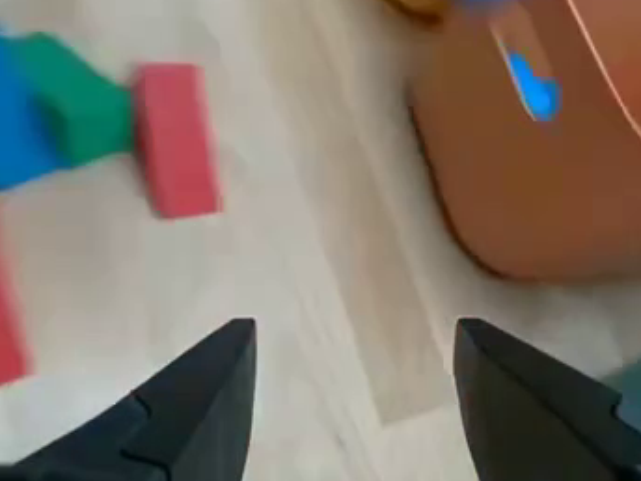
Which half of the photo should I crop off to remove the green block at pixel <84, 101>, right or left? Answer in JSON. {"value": "left"}
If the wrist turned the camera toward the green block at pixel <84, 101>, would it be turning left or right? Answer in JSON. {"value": "left"}
